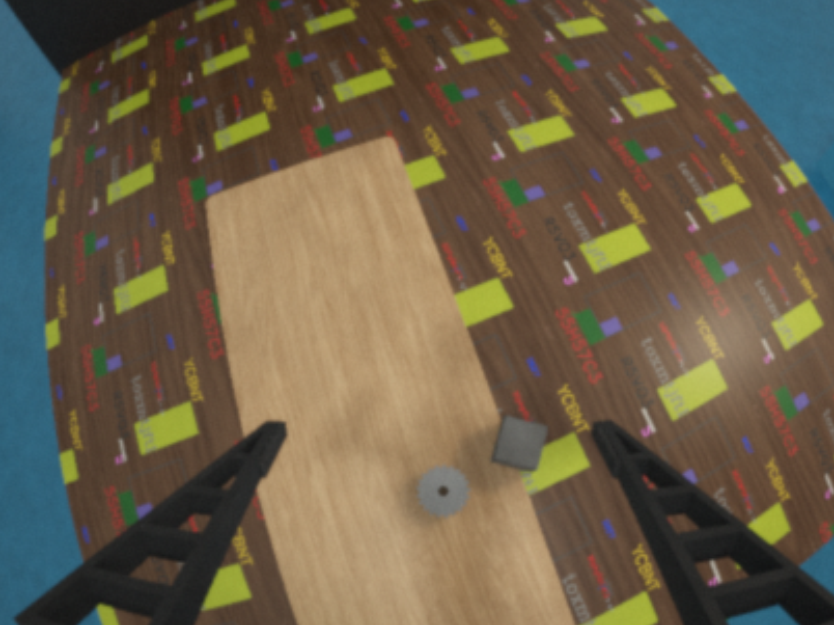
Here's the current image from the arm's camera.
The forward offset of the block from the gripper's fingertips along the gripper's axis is 7.6 inches.
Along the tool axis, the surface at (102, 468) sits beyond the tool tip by 8.1 inches.
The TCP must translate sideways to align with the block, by 2.5 inches right.
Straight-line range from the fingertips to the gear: 10.0 inches.
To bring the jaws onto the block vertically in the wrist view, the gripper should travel 5.0 inches down.
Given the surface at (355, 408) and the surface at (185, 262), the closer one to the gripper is the surface at (355, 408).
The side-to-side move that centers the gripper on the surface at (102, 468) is 13.3 inches left.
